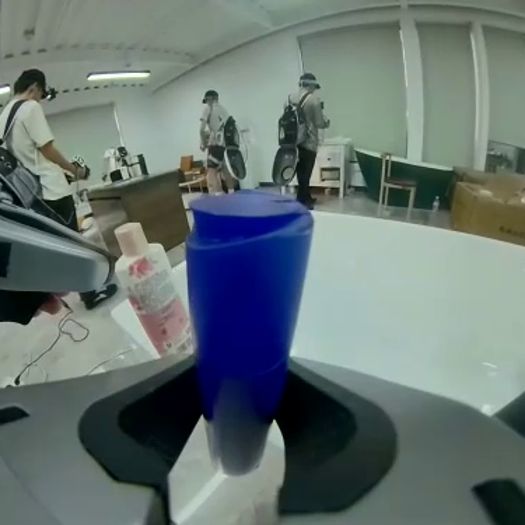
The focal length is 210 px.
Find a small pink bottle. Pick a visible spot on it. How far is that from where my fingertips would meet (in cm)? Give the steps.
Where the fingertips would meet: pixel (229, 352), depth ≈ 10.7 cm
Small pink bottle: pixel (142, 268), depth ≈ 22.7 cm
Forward = object depth - fingertip depth = 22.7 - 10.7 = 12.0 cm
Right of the fingertips ≈ -10.7 cm
Down from the fingertips ≈ -3.6 cm
Distance = sqrt(forward^2 + right^2 + down^2) = sqrt(12.0^2 + (-10.7)^2 + (-3.6)^2) = 16.5 cm
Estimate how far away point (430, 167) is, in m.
1.866
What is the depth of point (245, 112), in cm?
356.0
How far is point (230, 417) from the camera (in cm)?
7.5
